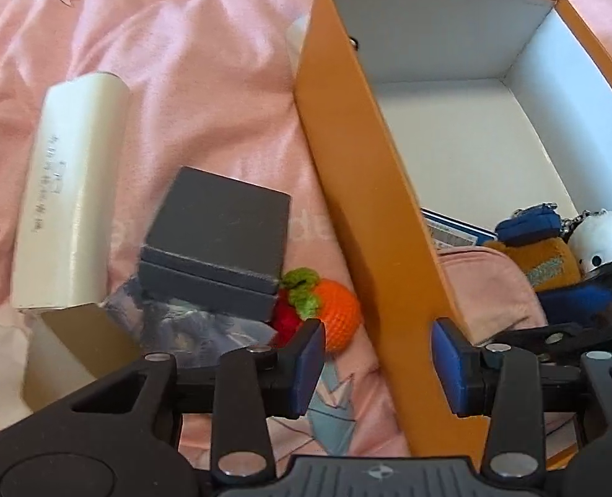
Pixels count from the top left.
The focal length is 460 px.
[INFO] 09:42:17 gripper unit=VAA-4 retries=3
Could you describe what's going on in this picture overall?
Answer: A black gripper with blue-lined fingers hovers over a pink printed cloth with several items scattered on it. A dark grey box, a long white box and some crocheted pieces lie on the left. On the right, an open orange-sided box with a white interior holds a pink item and some other small things.
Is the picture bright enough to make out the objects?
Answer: Yes, the lighting is soft but bright enough to make out the main objects.
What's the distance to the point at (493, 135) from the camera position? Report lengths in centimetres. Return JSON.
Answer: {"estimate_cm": 37.2}
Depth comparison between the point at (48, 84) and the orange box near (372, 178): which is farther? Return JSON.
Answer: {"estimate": "point at (48, 84)"}
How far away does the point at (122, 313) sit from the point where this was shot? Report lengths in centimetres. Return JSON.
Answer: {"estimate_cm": 23.8}
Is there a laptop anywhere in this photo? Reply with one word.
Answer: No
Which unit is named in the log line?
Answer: The unit named in the log line is VAA-4.
